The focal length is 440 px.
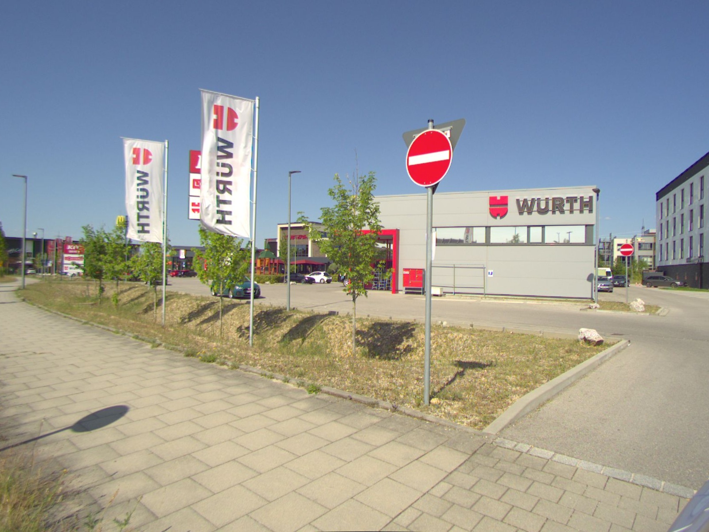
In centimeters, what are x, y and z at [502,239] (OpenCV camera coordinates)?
(946, -163, 2779)

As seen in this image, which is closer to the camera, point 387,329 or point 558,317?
point 387,329

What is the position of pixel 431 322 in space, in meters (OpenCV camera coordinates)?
(2.61, 1.84, 14.76)

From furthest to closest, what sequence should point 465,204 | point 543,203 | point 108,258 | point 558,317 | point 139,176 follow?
1. point 108,258
2. point 465,204
3. point 543,203
4. point 139,176
5. point 558,317

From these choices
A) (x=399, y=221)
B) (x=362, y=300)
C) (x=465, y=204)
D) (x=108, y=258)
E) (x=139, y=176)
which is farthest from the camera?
(x=108, y=258)

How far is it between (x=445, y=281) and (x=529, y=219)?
6480 mm

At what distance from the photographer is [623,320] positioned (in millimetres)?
15573

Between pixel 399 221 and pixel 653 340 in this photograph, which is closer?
pixel 653 340

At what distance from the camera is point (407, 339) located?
1328cm

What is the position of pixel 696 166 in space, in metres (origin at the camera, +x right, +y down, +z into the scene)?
(41.48, -11.64, 51.82)

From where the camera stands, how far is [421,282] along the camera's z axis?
29281 millimetres

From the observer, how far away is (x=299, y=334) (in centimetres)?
1623

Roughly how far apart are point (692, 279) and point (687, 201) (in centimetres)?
1066

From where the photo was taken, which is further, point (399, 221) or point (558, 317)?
point (399, 221)

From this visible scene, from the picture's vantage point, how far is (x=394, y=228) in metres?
30.1

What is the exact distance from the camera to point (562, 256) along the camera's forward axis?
1031 inches

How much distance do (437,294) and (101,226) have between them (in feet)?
81.2

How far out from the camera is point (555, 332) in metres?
11.9

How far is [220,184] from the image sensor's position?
42.7ft

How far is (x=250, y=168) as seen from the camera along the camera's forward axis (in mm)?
13170

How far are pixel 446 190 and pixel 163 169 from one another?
1793cm

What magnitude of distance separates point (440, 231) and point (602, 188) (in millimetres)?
10427

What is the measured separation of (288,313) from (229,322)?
3154 millimetres
